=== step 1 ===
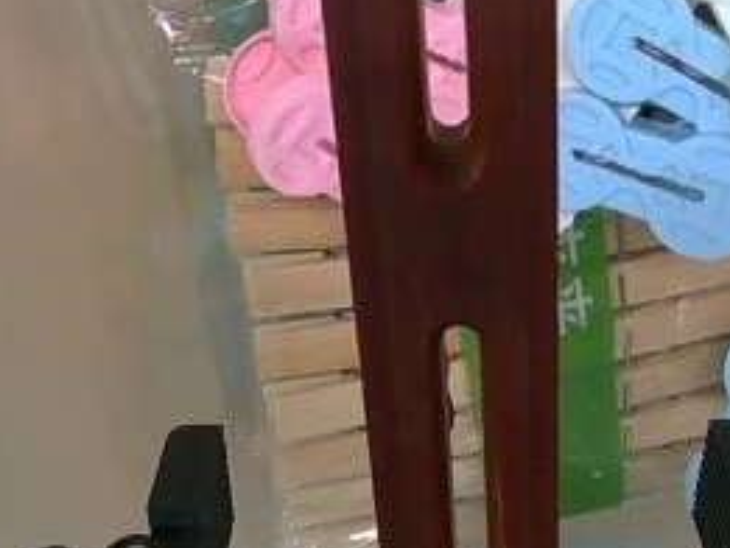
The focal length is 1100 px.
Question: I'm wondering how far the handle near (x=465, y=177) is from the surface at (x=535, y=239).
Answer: 0.9 cm

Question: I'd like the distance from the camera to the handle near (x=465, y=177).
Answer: 10.4 cm

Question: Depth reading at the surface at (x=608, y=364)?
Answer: 26.1 cm

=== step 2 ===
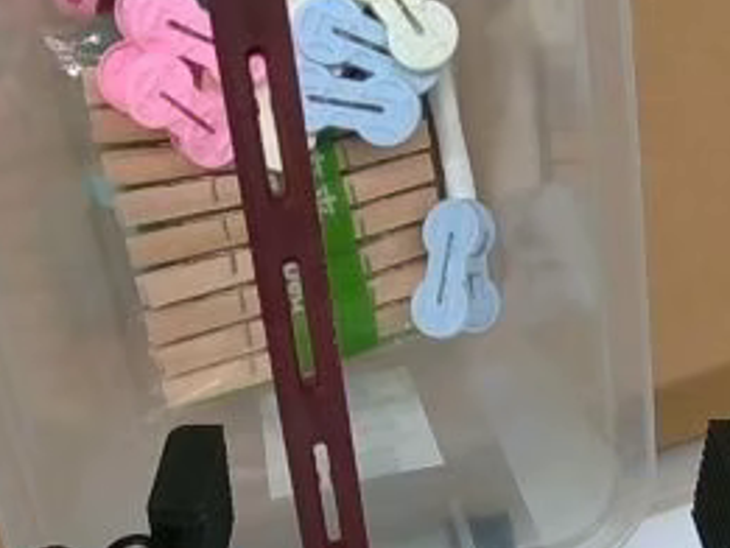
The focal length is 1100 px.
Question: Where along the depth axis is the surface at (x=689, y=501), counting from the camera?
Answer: 47.4 cm

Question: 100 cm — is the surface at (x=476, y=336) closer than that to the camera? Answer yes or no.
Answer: yes

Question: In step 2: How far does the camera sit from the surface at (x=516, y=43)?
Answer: 42.6 cm

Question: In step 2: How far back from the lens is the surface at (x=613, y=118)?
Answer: 28.7 cm

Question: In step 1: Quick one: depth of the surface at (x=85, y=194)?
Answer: 24.0 cm

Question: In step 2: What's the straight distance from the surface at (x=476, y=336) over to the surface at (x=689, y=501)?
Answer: 12.6 cm

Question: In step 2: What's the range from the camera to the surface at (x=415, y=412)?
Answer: 40.8 cm

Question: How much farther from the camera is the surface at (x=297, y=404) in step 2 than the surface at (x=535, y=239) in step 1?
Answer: 17.6 cm

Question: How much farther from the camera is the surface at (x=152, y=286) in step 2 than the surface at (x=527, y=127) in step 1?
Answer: 29.6 cm

